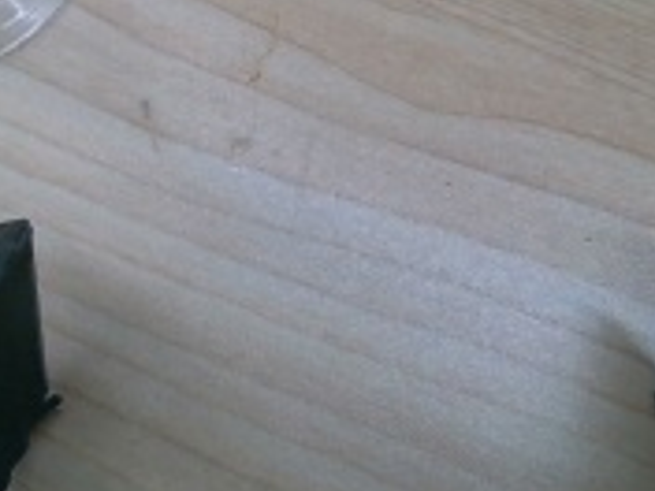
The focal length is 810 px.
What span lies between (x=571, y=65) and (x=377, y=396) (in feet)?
0.204

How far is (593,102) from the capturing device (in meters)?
0.125

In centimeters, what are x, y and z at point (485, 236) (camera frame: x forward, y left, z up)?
(11.4, -2.2, 0.1)

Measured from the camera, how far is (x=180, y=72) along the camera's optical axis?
124 mm

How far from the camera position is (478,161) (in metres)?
0.120

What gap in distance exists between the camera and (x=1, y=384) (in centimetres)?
7.6

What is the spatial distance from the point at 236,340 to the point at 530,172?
0.161 feet

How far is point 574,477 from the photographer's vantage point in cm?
10.1

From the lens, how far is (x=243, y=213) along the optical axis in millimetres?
114

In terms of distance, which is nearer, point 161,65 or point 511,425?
point 511,425

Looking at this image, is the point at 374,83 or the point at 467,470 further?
the point at 374,83

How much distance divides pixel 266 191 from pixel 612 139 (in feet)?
0.171

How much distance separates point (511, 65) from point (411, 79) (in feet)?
0.054

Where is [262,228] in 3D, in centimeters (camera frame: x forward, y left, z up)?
(11.3, 0.9, 0.2)

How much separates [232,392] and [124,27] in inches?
2.48

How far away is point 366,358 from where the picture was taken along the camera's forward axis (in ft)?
0.347

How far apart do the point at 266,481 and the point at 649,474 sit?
0.152 ft

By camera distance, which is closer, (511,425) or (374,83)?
(511,425)

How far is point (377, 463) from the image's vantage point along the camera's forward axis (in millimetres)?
100

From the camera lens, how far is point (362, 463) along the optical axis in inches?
3.94

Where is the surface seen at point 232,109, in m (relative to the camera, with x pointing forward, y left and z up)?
(0.122, 0.015, 0.021)
